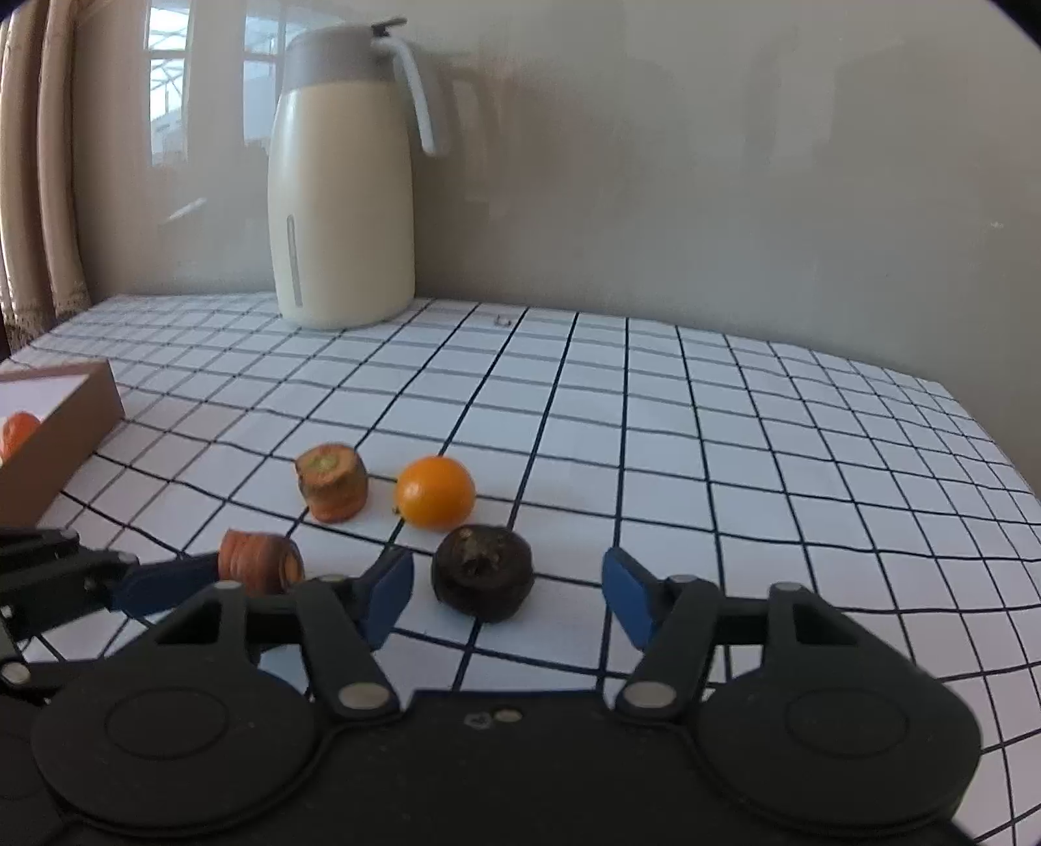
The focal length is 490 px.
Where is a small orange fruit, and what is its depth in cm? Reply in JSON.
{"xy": [435, 491], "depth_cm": 19.7}
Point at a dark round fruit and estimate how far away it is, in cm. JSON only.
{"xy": [481, 573], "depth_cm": 16.6}
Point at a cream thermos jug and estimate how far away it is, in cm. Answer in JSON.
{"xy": [345, 189], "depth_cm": 33.7}
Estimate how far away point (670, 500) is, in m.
0.233
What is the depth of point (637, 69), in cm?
32.8
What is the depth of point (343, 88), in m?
0.294
